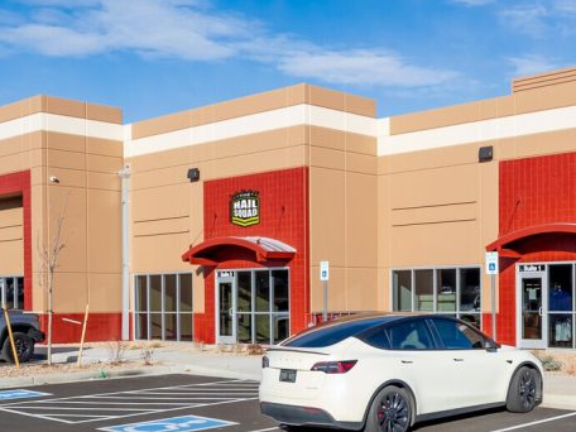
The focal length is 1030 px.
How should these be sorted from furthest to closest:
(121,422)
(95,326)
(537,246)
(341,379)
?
(95,326) > (537,246) > (121,422) > (341,379)

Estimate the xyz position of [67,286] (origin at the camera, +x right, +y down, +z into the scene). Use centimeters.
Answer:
(-651, 207, 3013)

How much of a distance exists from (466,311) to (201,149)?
28.9ft

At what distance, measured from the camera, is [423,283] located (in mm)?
28225

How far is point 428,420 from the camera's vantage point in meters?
13.2

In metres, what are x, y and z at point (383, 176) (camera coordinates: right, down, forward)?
(2.65, -1.11, 29.11)

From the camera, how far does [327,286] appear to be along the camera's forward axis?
88.7 ft

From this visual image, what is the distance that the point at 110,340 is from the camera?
31.2 m

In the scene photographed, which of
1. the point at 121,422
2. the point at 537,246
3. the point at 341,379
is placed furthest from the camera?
the point at 537,246

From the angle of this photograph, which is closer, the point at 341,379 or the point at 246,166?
the point at 341,379

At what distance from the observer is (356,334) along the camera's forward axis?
12477 millimetres

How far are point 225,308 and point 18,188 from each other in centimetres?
750

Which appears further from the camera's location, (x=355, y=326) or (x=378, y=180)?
(x=378, y=180)

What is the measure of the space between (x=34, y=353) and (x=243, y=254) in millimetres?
6203

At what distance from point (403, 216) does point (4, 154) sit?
1237 centimetres

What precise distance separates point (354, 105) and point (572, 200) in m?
6.54

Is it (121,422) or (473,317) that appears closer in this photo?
(121,422)

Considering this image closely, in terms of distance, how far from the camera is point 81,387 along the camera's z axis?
1852 cm

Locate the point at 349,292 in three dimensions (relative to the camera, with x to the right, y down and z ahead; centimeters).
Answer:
(162, 204, 2768)

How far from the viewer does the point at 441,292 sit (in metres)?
27.8

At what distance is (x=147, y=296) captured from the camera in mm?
31480

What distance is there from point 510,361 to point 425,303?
1403 cm

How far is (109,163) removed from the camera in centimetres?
3180
